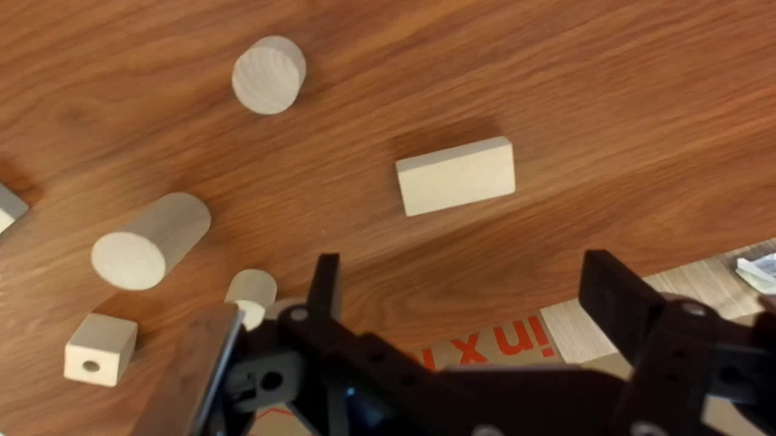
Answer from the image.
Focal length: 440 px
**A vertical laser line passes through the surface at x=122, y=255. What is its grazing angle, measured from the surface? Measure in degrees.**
87

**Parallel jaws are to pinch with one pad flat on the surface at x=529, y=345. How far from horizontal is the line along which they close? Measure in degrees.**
19

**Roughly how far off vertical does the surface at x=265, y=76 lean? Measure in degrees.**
89

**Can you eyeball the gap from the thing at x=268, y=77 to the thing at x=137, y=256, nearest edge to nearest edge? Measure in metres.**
0.07

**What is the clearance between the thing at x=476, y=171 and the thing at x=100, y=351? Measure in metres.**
0.19

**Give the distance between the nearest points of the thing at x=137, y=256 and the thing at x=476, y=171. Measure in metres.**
0.11

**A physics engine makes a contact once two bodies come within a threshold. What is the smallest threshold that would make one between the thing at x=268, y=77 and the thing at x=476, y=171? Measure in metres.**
0.06

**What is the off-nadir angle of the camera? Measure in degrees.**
30

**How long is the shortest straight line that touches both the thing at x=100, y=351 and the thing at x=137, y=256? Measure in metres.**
0.09

